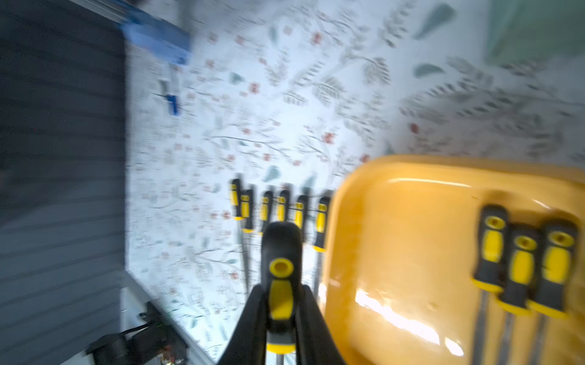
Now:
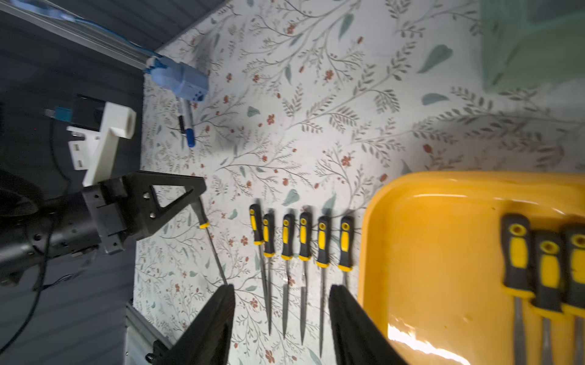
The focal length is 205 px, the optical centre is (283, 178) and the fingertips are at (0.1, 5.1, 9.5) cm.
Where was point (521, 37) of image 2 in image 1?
out of view
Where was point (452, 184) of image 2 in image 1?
[432, 170]
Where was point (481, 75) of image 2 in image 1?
[483, 43]
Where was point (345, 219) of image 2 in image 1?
[323, 200]
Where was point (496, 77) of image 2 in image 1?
[498, 47]
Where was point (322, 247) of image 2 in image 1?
[298, 226]
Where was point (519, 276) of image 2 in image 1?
[490, 270]
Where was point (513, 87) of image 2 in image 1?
[517, 60]
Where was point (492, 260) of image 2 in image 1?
[465, 250]
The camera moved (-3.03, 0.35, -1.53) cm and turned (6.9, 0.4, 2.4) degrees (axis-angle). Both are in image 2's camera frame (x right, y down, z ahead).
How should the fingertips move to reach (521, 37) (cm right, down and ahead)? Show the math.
In image 1: out of view, so can't triangulate
Depth ≈ 11.8 cm
Right of the camera ≈ 13.8 cm
Down from the camera ≈ -7.6 cm
From the fingertips = (right, down, depth) − fingertips = (13.8, -7.6, 11.8) − (0.1, 5.1, 9.5) = (13.7, -12.7, 2.3) cm
Between the fingers? no
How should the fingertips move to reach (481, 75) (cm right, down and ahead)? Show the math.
In image 1: (483, 43)
Lens distortion: small
With the camera's turn undone = (483, 43) rotated by (-6.9, -0.4, -2.4) degrees = (462, 69)
Parallax in x = 462 − 481 = -19 px
Pixels from centre = 462 − 283 = 179 px
Depth = (focal length × move right − pixels from centre × move ahead) / parallax = (205 × (-3.03) − 179 × (-1.53)) / (-19) = (-621.15 − (-273.87)) / (-19) = -347.28 / (-19) = 18.3 cm
Right of the camera ≈ 17.8 cm
Down from the camera ≈ -8.6 cm
From the fingertips = (right, down, depth) − fingertips = (17.8, -8.6, 18.3) − (0.1, 5.1, 9.5) = (17.7, -13.7, 8.8) cm
Between the fingers? no
